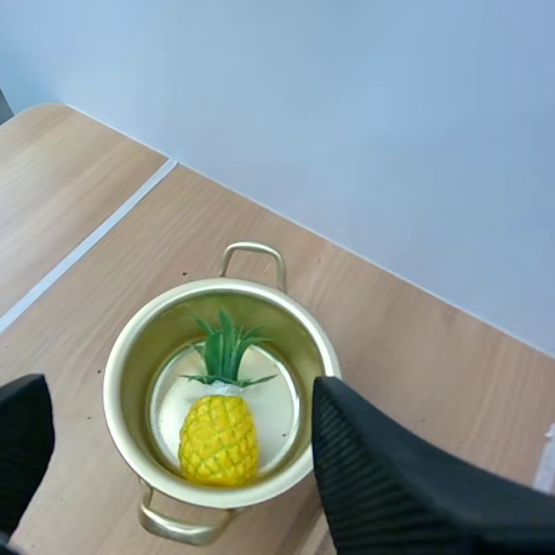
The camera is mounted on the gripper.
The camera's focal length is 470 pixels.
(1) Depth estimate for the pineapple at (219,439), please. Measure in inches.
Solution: 12.4
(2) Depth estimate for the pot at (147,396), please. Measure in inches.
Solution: 14.8
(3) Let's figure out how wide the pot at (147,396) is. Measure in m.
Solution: 0.162
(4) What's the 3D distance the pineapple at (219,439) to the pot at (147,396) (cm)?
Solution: 8.7
